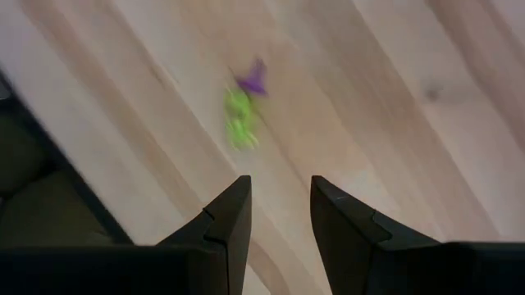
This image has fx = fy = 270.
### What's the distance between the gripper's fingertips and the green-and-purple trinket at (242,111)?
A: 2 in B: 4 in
B: 4 in

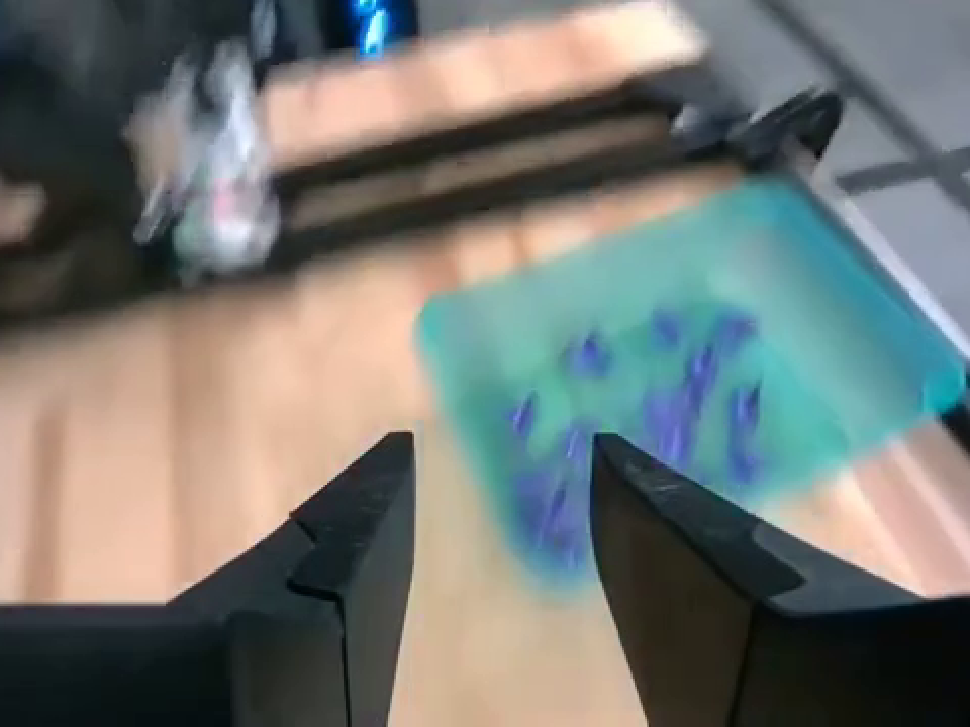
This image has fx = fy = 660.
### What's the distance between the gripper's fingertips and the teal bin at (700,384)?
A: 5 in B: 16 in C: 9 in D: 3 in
C: 9 in

